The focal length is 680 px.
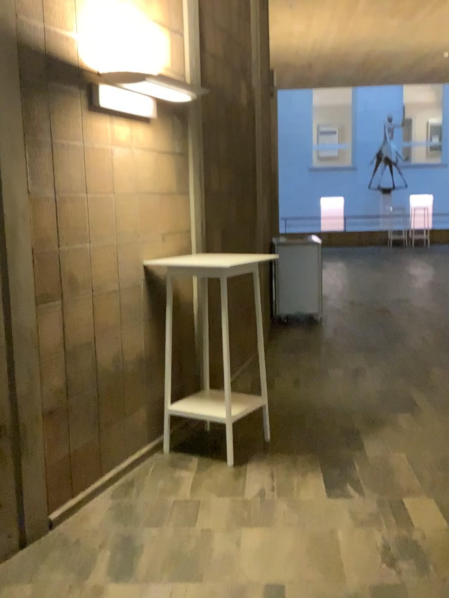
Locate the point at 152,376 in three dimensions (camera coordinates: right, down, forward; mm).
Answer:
(-432, 464, 4097)

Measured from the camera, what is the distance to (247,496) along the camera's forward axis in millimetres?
3417

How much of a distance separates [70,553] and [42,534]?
234mm

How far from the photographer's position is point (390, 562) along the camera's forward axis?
2.77 meters

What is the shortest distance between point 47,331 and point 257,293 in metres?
1.57

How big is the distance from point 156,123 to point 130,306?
1109 mm

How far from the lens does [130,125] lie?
12.3 ft

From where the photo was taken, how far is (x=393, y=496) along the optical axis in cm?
335

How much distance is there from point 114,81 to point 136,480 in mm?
2136

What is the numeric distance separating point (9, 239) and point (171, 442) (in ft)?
6.04

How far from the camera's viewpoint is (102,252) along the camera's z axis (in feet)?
11.6

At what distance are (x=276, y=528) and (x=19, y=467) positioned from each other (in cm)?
118

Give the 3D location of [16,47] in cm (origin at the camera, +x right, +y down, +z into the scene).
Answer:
(-88, -107, 287)

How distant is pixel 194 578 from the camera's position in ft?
8.92

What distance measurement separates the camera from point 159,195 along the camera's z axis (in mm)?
4114

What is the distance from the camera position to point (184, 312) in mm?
4321

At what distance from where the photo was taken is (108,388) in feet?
12.0

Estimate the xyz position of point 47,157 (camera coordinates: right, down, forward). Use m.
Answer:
(-0.81, -0.65, 3.12)
